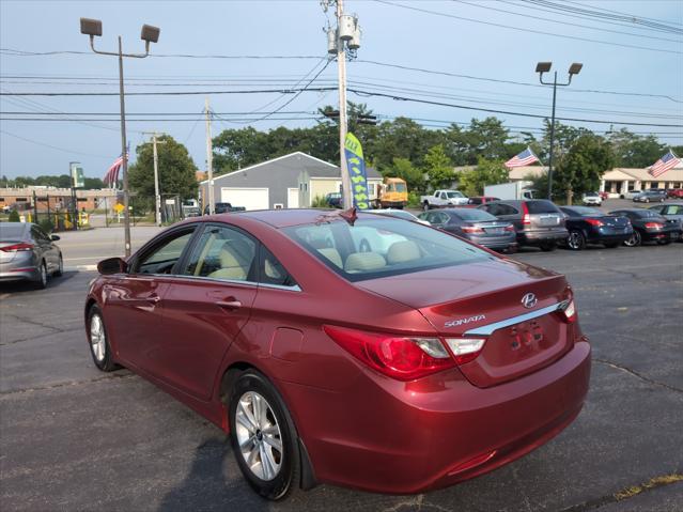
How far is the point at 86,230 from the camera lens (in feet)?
121

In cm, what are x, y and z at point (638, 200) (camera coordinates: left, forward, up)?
(-3569, 6453, 668)

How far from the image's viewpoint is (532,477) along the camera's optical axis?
121 inches

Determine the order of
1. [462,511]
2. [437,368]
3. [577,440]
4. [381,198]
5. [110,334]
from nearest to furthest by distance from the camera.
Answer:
[437,368], [462,511], [577,440], [110,334], [381,198]

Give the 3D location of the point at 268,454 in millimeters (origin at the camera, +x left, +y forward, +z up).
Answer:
(387, 2864, -1059)

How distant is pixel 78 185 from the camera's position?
43270 millimetres

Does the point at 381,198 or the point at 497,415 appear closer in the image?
the point at 497,415

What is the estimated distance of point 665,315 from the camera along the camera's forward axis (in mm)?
7168

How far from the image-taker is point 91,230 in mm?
36923

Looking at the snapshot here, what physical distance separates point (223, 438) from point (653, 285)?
29.4ft

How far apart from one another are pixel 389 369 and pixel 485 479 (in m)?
1.27

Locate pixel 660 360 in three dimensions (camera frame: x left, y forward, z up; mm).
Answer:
(-3065, 5169, -1008)

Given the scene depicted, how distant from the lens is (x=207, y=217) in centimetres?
384

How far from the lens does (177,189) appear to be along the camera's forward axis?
194ft

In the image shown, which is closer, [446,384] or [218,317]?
[446,384]

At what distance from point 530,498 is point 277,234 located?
6.57ft

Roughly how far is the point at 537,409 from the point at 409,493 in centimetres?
74

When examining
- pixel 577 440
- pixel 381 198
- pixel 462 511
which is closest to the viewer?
pixel 462 511

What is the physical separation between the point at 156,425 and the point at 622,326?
17.9 ft

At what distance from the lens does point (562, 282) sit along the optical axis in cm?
301

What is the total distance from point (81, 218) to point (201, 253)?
40133 millimetres

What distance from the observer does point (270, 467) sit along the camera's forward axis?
9.32ft

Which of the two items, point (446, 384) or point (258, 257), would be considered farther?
point (258, 257)
